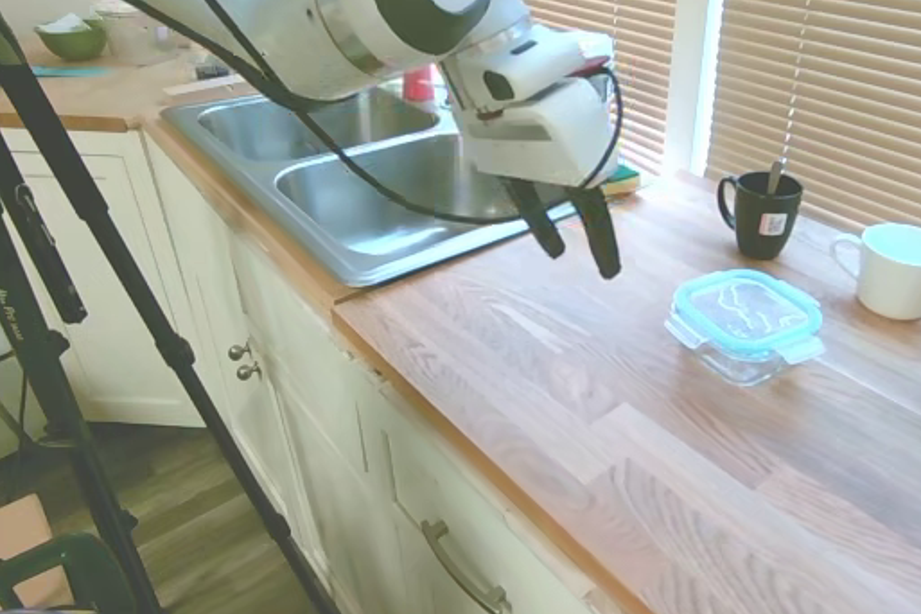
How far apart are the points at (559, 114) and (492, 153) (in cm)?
14.5
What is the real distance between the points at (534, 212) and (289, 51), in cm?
26.8
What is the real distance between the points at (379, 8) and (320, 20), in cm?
4.9
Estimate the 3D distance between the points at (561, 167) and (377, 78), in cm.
15.2
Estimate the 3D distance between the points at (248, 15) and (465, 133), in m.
0.232
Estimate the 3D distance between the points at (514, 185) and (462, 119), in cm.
7.7
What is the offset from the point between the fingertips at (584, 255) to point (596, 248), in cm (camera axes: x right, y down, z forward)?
0.8, -0.6, -5.7
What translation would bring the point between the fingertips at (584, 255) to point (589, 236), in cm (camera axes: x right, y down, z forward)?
0.2, -1.7, -6.0
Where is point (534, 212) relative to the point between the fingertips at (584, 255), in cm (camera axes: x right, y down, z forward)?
-4.7, -4.1, 1.1
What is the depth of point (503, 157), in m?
0.624
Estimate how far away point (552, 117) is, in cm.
50.5
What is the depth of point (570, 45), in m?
0.515
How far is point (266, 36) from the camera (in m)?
0.474
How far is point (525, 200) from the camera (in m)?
0.661
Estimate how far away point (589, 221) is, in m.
0.582
